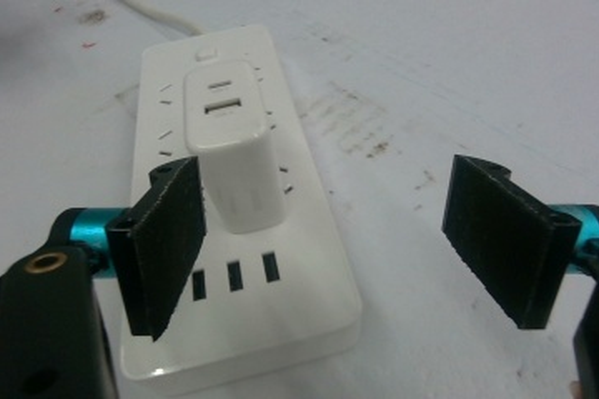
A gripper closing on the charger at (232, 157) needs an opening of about 2.4 centimeters.
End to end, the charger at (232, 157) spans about 6.5 centimeters.
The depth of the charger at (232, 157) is 11.8 centimeters.
